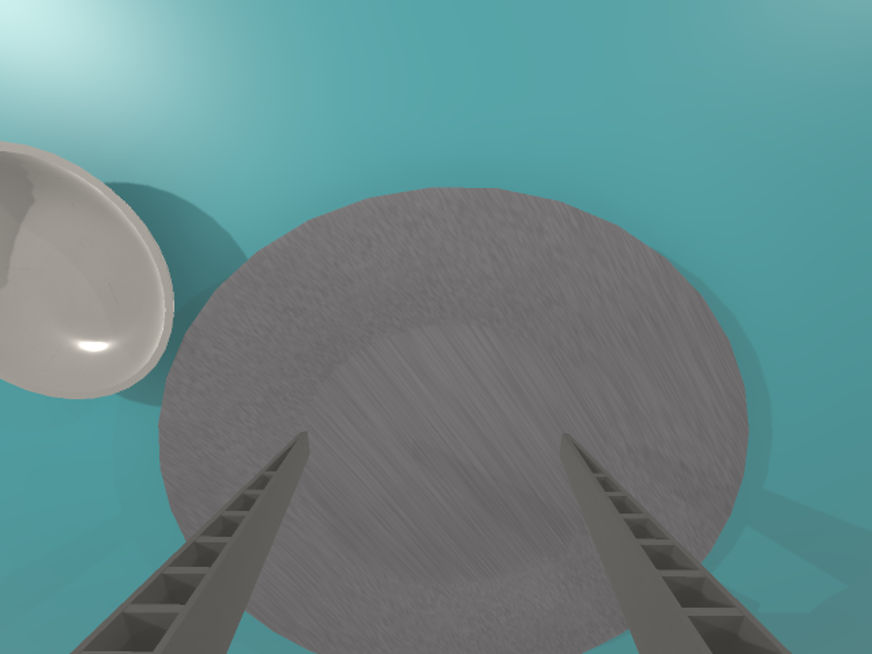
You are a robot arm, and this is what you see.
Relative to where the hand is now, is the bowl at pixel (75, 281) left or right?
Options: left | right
left
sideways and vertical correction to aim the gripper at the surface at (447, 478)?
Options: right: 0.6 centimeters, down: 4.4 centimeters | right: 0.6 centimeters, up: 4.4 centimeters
right: 0.6 centimeters, down: 4.4 centimeters
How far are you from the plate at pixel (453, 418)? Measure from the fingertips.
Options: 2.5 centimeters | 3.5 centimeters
3.5 centimeters
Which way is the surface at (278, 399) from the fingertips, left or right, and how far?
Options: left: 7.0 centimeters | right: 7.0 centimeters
left: 7.0 centimeters
